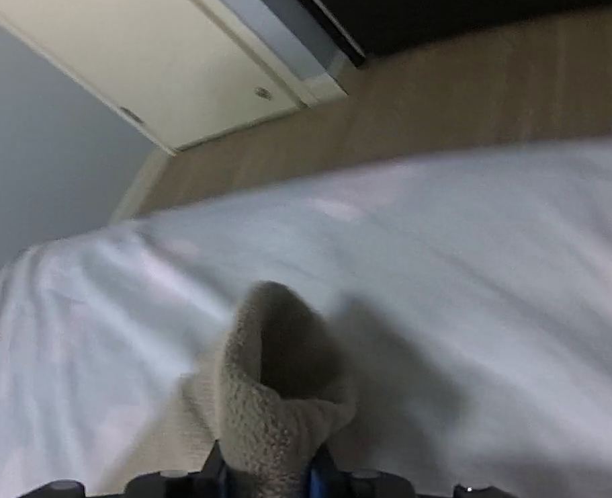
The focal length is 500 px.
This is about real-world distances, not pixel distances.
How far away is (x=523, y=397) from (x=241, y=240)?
23.1cm

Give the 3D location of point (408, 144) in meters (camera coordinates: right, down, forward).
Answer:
(0.220, -0.229, 1.059)

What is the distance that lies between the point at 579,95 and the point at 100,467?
962 millimetres

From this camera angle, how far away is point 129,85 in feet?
5.47

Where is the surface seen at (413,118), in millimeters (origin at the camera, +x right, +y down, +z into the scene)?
(244, -301, 1100)

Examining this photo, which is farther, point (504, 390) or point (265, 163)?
point (265, 163)

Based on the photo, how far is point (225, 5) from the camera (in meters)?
1.22

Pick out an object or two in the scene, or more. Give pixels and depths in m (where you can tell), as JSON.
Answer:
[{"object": "cream door", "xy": [119, 7], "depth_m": 1.311}, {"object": "fleece", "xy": [280, 390]}]

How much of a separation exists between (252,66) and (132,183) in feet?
2.52

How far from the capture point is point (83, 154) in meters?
1.75

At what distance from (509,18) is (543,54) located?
6.28 inches

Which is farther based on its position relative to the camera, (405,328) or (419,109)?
(419,109)

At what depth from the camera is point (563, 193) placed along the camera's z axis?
21.1 centimetres

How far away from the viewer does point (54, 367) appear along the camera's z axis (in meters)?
0.45

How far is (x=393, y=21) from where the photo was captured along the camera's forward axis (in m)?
1.19

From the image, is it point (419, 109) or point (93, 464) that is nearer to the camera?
point (93, 464)

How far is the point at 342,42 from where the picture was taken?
131.9 cm

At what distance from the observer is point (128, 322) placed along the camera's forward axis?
0.39 metres
